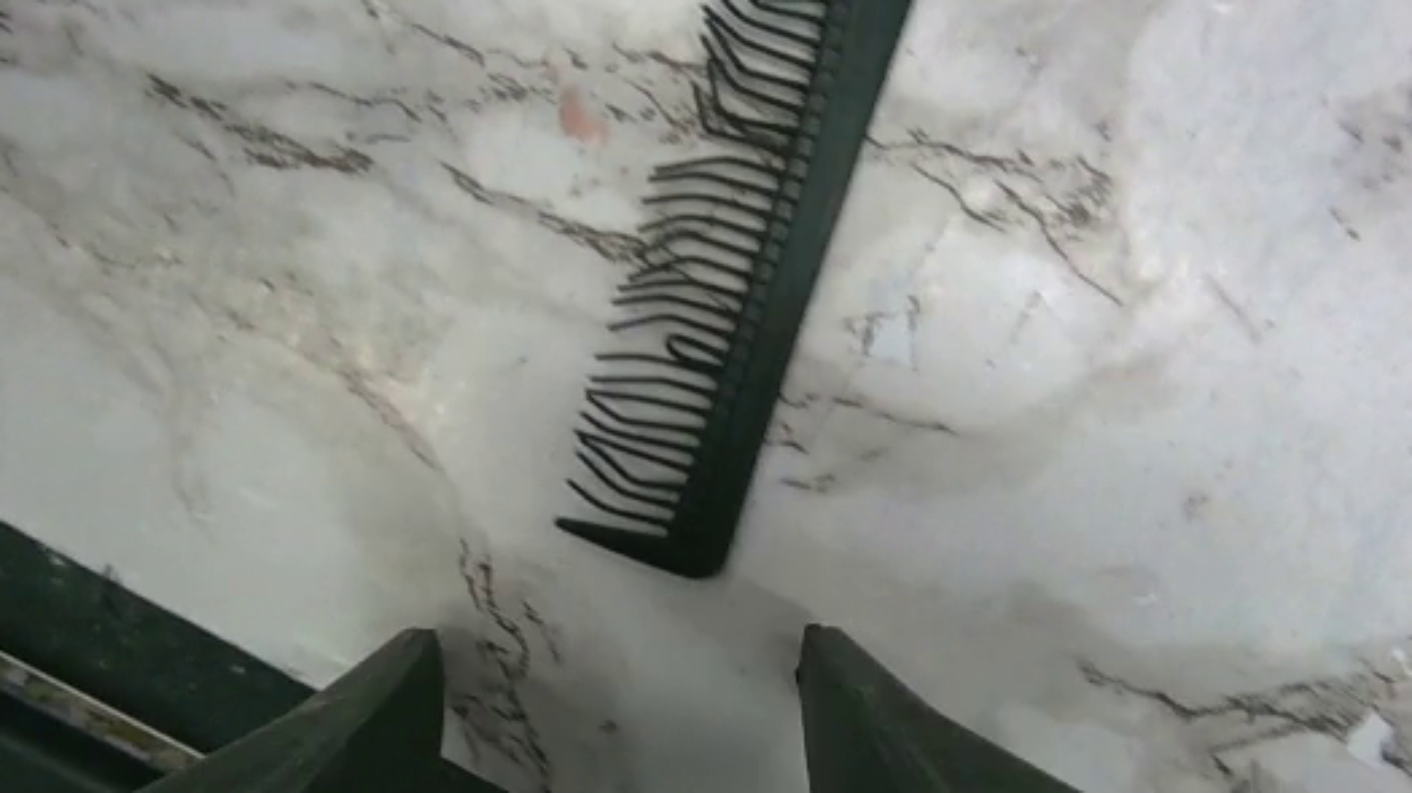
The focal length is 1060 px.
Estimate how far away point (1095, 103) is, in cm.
13.4
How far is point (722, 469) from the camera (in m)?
0.146
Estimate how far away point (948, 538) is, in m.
0.148
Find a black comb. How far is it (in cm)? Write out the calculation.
Position in the image: (810, 1)
Opposite edges: (662, 168), (833, 225)
Apparent size = √((833 − 662)² + (225 − 168)²) = 180 px
Real size ≈ 2.4 cm
Distance from the camera = focal length × real size ÷ apparent size = 1060 × 2.4 ÷ 180 = 14.1 cm
